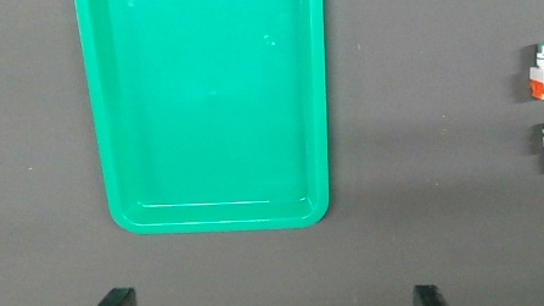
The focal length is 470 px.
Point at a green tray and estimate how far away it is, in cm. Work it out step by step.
Location: (201, 29)
Edges: (89, 89), (324, 79)
Apparent size = √((324 − 89)² + (89 − 79)²) = 235 px
Actual size ≈ 26.3 cm
Depth = focal length × actual size / apparent size = 470 × 26.3 / 235 = 52.6 cm
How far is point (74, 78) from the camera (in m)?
0.548
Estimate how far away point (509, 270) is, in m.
0.622
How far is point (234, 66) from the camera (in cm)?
54.5
